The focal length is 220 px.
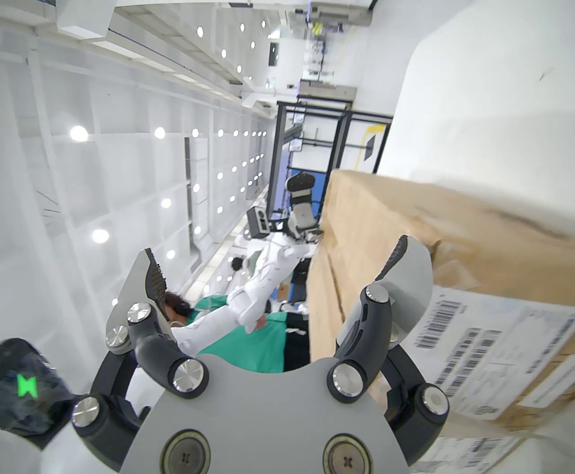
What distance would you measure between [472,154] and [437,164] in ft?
0.253

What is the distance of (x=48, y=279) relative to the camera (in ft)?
8.796

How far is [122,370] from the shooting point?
7.6cm

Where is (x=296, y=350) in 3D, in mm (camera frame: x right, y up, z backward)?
(106, -483, -897)

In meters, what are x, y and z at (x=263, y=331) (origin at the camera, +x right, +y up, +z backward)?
(-0.034, -0.412, -0.925)

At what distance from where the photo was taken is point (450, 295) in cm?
10.6

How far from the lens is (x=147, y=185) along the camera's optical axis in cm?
405.8

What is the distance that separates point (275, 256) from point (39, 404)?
1.985 ft

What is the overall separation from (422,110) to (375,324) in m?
0.509

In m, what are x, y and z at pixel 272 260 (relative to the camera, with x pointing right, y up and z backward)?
(0.002, -0.077, -0.623)

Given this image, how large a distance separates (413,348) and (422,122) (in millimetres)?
456

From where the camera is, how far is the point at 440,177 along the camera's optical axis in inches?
12.84

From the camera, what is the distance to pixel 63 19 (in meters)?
1.905

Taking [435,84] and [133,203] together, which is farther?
[133,203]

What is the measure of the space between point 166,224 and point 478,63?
5175mm

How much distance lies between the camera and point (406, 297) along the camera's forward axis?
0.271ft

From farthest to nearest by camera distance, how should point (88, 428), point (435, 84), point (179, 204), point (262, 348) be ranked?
point (179, 204)
point (262, 348)
point (435, 84)
point (88, 428)

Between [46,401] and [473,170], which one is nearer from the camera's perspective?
[473,170]

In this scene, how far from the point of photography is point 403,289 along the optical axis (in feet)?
0.275

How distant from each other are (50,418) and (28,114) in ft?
10.817

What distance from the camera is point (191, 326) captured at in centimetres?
67.4

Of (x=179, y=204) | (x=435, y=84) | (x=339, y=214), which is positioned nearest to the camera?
(x=339, y=214)

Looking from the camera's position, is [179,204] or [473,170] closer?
[473,170]
